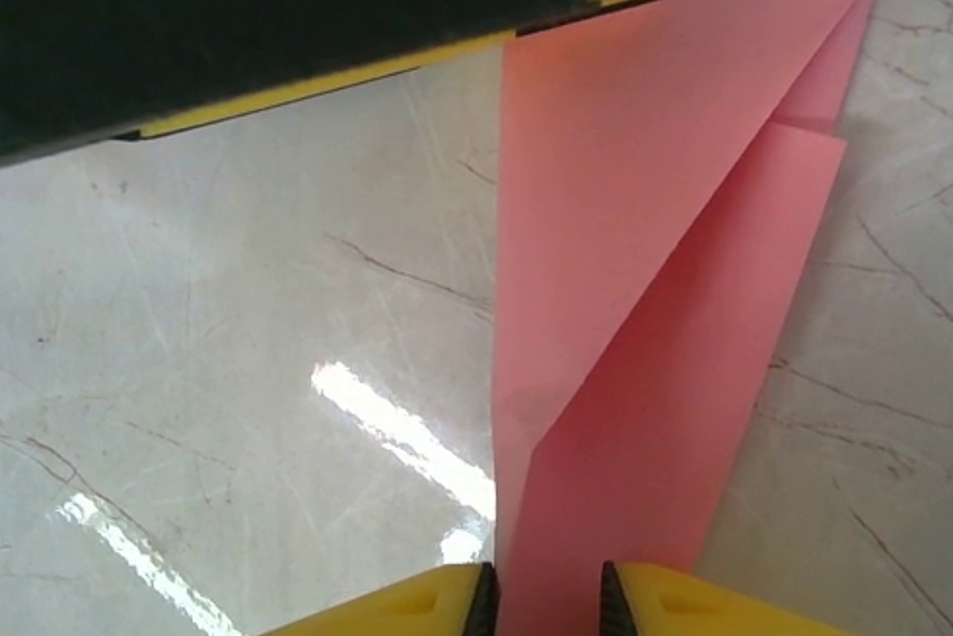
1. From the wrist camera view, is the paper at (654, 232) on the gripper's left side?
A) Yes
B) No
B
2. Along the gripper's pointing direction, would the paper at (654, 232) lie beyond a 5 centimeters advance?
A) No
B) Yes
A
